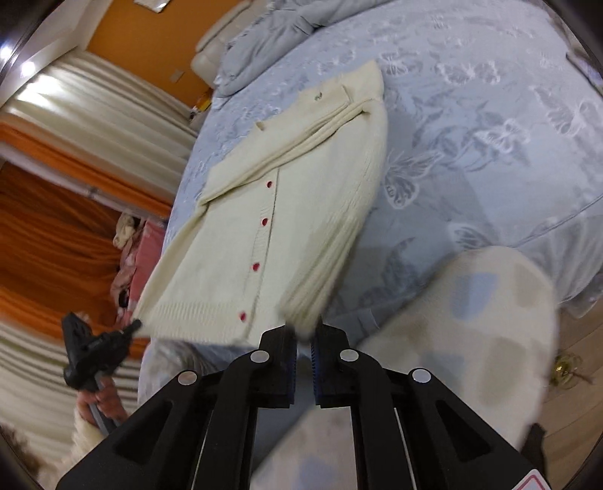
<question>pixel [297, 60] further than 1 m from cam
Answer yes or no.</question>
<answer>no</answer>
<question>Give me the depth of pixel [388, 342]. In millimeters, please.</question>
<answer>161 mm</answer>
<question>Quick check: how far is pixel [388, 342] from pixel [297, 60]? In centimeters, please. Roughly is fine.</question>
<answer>92 cm</answer>
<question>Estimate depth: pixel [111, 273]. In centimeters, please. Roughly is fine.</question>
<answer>156 cm</answer>
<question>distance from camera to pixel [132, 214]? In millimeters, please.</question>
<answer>1325 mm</answer>
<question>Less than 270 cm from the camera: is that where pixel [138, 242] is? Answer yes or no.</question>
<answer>yes</answer>
